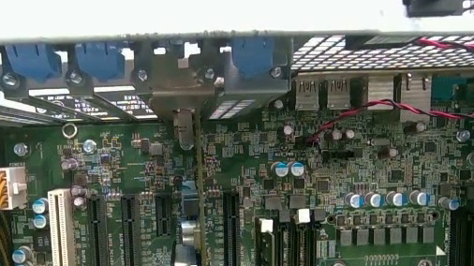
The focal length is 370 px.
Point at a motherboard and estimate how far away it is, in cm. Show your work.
Position in the image: (316, 231)
Edge pixels: (12, 211), (450, 231)
Apparent span = √((450 - 12)² + (231 - 211)²) = 438 px
Real span ≈ 27.4 cm
Depth = focal length · real span / apparent span = 370 · 27.4 / 438 = 23.1 cm
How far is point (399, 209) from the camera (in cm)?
22.9
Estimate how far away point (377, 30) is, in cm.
7.3
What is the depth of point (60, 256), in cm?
21.6
